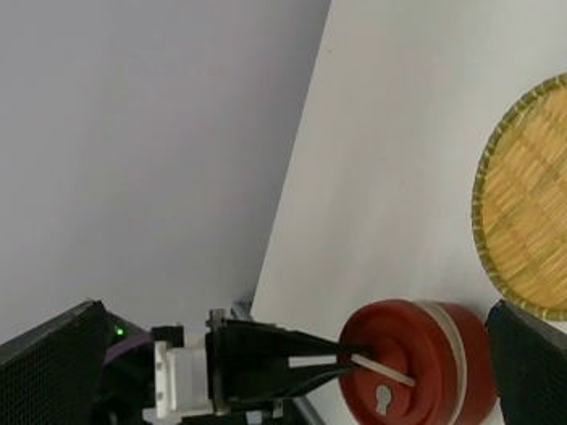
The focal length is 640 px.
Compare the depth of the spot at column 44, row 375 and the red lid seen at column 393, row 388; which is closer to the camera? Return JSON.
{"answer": "spot at column 44, row 375"}

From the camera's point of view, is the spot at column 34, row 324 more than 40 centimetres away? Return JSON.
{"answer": true}

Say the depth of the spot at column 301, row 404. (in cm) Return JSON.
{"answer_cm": 77.5}

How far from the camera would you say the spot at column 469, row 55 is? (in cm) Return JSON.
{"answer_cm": 57.9}

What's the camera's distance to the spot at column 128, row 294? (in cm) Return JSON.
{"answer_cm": 95.8}

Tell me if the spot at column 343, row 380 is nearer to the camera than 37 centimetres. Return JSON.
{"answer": false}

